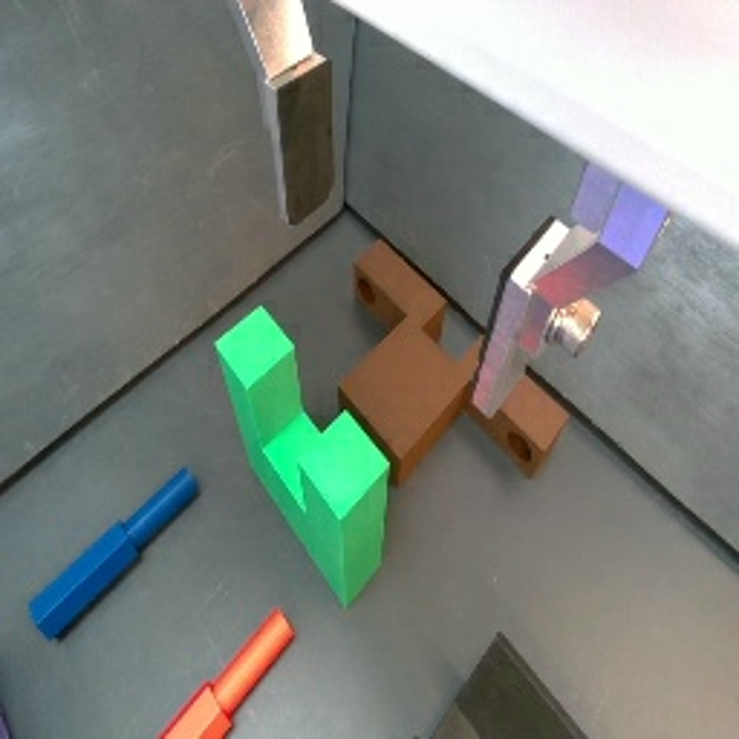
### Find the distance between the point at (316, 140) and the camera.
0.137 metres

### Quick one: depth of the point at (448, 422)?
0.325 metres

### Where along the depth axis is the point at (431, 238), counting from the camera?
0.381 metres

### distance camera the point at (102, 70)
0.316 metres

